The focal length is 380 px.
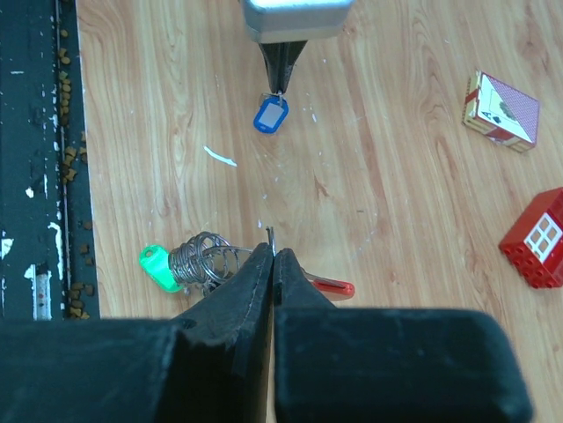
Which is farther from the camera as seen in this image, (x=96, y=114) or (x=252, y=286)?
(x=96, y=114)

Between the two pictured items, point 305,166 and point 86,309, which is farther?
point 305,166

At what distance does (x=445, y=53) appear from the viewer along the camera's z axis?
45.4 cm

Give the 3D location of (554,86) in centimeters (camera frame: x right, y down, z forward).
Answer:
(37.0, -16.8, 49.6)

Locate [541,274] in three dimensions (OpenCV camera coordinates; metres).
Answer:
(0.271, 0.065, 0.384)

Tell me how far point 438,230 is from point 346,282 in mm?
124

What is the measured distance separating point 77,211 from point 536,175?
50.3cm

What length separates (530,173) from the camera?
0.449 metres

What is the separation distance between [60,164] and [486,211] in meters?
0.430

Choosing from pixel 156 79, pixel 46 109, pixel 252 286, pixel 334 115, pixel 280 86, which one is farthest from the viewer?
pixel 334 115

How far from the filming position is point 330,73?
1.319 feet

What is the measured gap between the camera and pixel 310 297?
0.300 ft

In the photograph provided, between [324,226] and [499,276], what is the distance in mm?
208

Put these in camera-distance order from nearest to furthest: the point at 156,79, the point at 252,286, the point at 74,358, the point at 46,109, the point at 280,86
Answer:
the point at 74,358 → the point at 252,286 → the point at 280,86 → the point at 46,109 → the point at 156,79

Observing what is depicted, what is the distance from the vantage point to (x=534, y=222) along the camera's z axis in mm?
399

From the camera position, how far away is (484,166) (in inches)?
16.98

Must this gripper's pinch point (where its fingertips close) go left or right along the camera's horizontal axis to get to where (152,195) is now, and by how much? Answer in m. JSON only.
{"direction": "left", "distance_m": 0.108}

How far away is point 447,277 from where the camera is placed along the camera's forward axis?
0.385 m

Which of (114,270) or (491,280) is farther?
(491,280)

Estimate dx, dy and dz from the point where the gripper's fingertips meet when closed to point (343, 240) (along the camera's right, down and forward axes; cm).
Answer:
(6.3, 1.0, 21.4)

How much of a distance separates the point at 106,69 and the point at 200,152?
110 millimetres

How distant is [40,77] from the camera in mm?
322

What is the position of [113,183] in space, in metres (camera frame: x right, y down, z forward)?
(-0.141, -0.023, 0.319)

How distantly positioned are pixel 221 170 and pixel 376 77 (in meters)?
0.208

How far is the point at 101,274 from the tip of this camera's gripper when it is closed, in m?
0.209

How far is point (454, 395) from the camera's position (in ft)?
0.095

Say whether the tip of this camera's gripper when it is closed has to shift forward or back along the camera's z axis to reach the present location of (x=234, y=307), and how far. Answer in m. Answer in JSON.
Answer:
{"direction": "back", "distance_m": 0.062}
